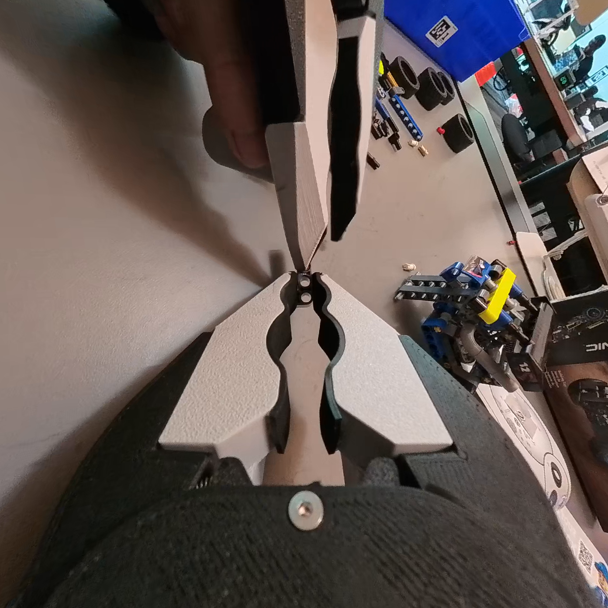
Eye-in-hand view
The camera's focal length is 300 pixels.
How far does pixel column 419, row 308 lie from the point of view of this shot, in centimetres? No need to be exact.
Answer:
About 24 centimetres.
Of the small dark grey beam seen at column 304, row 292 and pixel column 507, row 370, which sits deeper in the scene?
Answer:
Pixel column 507, row 370 is more distant.
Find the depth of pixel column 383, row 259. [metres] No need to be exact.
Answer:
Around 0.23 metres.
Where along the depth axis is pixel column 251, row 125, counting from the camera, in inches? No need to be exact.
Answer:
Looks like 4 inches.
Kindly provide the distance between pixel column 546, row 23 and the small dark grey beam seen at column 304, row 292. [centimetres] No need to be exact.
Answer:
Somewhere around 256 centimetres.
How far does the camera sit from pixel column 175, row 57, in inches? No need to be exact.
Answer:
Roughly 6 inches.
